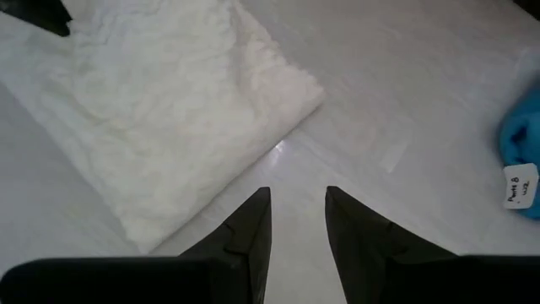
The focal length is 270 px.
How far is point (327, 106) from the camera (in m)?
0.31
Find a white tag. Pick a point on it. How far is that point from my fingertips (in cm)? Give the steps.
Where the fingertips would meet: at (297, 199), depth ≈ 10.9 cm
White tag: at (520, 173), depth ≈ 30.0 cm
Forward = object depth − fingertip depth = 30.0 − 10.9 = 19.1 cm
Right of the fingertips ≈ 26.7 cm
Down from the fingertips ≈ 0.4 cm
Distance = √(forward² + right² + down²) = √(19.1² + 26.7² + 0.4²) = 32.8 cm
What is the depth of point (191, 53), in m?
0.26
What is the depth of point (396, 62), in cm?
33.3
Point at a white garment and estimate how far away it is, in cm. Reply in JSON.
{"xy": [165, 94], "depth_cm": 26.1}
